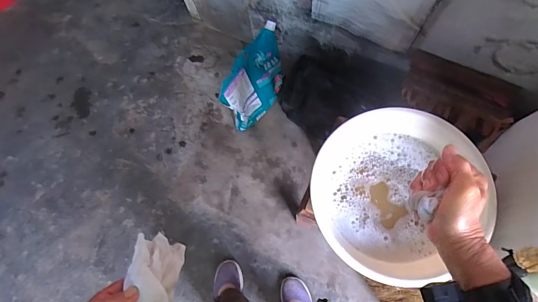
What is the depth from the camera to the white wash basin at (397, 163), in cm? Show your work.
Opposite edges: (309, 197), (497, 197)
Real size parallel to the image plane ≈ 37.2 cm
Size in the image = 497 - 309 = 188 px
Focal length ≈ 320 px
Distance = focal length × real size / size in the image = 320 × 37.2 / 188 = 63.3 cm
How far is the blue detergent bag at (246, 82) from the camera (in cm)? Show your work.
Opposite edges: (276, 23), (229, 108)
Real size parallel to the image plane ≈ 34.6 cm
Size in the image = √((276 - 229)² + (108 - 23)²) = 97 px
Distance = focal length × real size / size in the image = 320 × 34.6 / 97 = 114.1 cm
